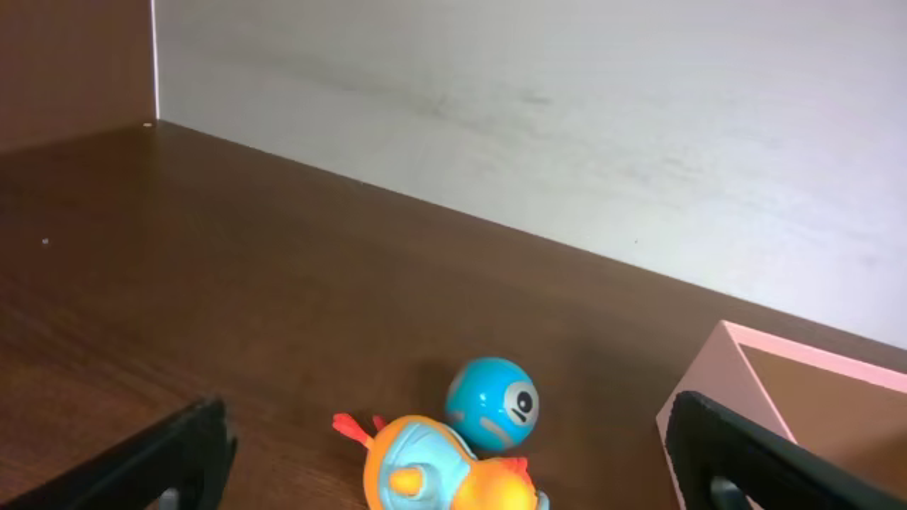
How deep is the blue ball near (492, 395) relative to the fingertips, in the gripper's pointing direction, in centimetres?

Around 13.7cm to go.

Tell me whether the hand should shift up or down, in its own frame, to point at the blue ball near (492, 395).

Move down.

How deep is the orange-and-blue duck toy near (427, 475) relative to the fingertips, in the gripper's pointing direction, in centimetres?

Around 8.1cm to go.

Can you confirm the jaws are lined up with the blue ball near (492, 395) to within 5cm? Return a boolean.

false

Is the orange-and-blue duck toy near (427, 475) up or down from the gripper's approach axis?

Go down.

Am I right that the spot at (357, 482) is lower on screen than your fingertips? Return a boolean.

True.

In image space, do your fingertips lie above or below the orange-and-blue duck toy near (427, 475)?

The fingertips appear above the orange-and-blue duck toy near (427, 475) in the camera image.

